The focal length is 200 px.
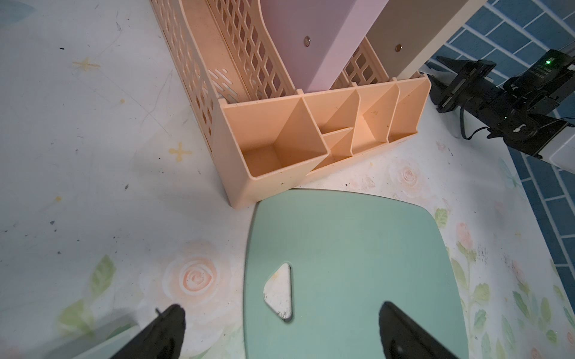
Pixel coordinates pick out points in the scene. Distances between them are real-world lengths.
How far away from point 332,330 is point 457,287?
25.1 centimetres

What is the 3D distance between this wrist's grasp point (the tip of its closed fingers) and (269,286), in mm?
144

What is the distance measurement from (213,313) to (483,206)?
566mm

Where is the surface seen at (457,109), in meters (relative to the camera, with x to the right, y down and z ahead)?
(0.456, -0.198, 0.523)

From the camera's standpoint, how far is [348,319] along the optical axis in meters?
0.250

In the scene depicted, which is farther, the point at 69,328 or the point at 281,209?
the point at 281,209

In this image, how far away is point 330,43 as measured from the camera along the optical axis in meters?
0.179

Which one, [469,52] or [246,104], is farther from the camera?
[469,52]

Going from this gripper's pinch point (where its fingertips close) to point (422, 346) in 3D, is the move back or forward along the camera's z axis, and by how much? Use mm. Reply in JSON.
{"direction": "back", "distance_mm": 30}

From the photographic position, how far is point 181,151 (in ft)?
0.779

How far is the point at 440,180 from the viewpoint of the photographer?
407mm

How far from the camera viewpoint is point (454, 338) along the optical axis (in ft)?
0.988

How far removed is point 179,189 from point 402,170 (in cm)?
37.1

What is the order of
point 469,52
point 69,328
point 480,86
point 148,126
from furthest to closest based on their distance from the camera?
point 469,52 > point 480,86 > point 148,126 > point 69,328

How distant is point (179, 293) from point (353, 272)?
21.0 cm

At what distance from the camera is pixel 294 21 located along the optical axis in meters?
0.201

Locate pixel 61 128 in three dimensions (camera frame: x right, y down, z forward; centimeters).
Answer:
(-22.2, -5.9, 20.2)

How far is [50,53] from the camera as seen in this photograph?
219 mm

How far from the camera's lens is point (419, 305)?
295mm

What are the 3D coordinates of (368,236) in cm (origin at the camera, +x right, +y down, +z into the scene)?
(12.9, 6.5, 29.9)

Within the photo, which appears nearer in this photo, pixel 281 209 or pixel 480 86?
pixel 281 209

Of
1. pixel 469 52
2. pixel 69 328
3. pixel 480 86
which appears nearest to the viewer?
pixel 69 328

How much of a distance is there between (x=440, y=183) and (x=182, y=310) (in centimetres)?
48.3

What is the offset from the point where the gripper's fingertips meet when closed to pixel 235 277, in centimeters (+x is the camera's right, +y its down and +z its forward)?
(-5.1, 3.8, 12.4)

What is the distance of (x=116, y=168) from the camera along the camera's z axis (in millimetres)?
209

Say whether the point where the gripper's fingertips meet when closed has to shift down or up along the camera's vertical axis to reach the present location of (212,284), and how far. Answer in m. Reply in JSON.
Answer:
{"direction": "down", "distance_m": 0.041}

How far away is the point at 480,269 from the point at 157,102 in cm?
58.4
